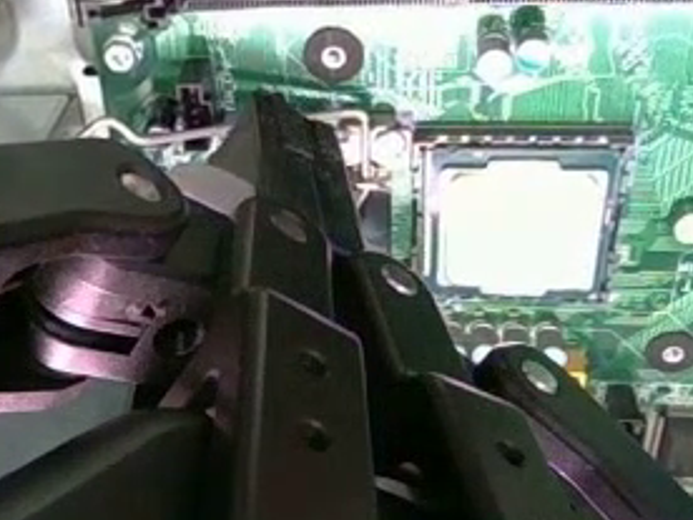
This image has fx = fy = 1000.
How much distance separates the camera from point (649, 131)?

0.206 meters

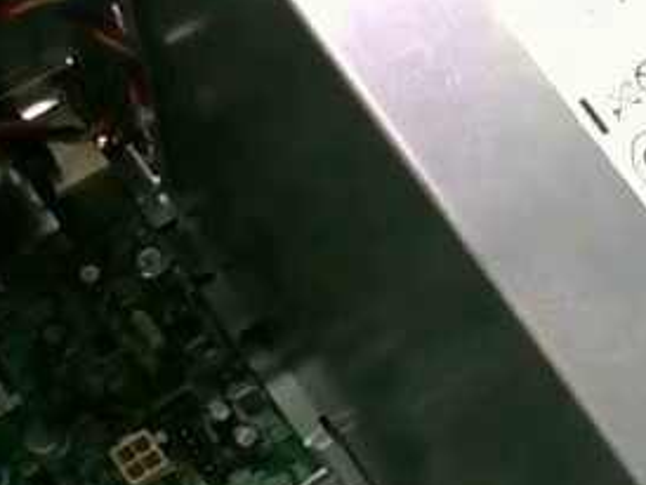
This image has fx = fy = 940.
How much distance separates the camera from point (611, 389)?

0.092 meters

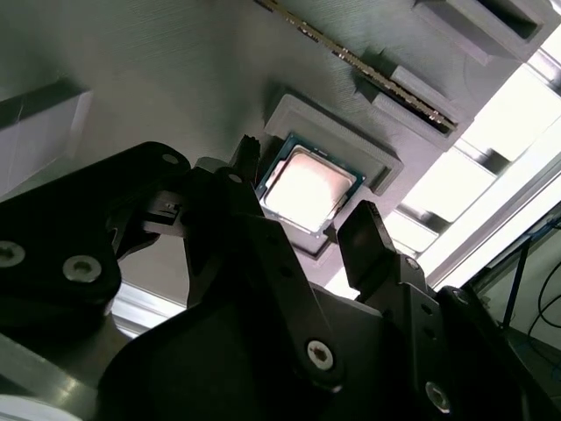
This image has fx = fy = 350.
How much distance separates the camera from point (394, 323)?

0.089 meters

